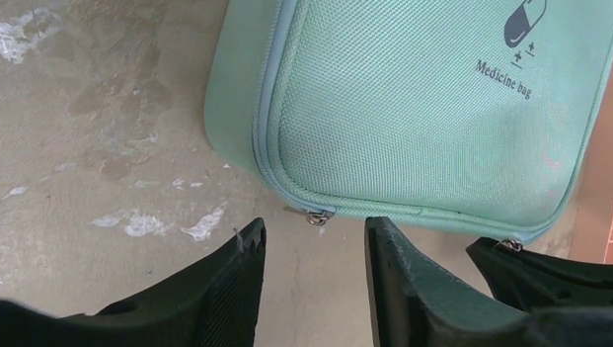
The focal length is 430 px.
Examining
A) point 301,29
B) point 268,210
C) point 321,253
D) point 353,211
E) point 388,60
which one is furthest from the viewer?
point 321,253

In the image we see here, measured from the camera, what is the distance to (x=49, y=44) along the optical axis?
8.19 inches

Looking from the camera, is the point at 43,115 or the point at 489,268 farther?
the point at 489,268

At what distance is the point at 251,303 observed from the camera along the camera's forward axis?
0.120m

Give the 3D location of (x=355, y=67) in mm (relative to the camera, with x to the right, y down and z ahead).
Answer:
(22, -46, 180)

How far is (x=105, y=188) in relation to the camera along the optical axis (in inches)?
9.34

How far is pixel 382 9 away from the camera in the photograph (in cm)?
17.6

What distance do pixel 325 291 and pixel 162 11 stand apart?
224 mm

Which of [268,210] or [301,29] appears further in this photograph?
[268,210]

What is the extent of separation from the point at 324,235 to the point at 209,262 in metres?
0.214

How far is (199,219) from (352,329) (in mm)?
171

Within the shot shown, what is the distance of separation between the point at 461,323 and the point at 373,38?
0.142 m

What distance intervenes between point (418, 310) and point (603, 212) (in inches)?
20.56

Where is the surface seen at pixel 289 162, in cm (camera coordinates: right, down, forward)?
(-0.7, -0.5, 18.5)

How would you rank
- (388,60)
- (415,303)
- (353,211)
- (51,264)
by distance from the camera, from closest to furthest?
(415,303)
(388,60)
(353,211)
(51,264)

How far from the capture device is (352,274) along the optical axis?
1.122 feet

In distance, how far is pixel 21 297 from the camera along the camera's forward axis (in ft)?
0.763

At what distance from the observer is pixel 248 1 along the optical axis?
0.672 feet

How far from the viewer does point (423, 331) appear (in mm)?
71

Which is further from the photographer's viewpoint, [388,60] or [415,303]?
[388,60]

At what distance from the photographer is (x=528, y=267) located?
277mm

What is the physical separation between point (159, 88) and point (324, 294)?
19.3 cm

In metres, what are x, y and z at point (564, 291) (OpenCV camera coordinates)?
(0.160, 0.073, 0.251)
